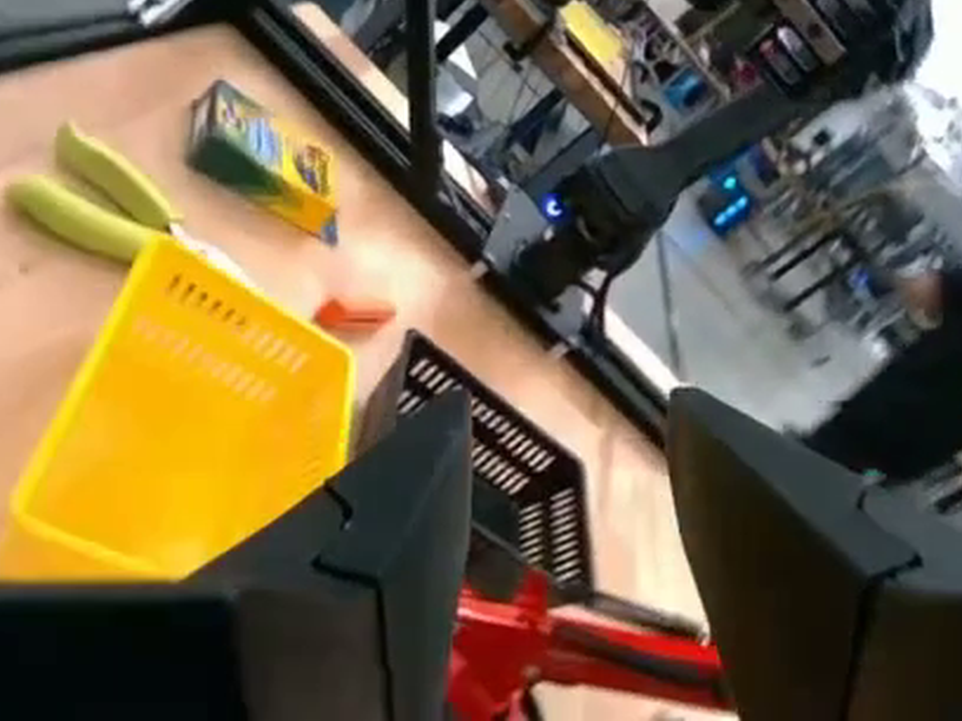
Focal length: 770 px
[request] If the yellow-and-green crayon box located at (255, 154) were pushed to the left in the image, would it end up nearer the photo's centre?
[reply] No.
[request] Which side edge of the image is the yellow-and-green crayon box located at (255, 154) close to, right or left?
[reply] Left.
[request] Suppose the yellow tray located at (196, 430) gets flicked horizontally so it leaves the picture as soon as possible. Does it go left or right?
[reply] Left.
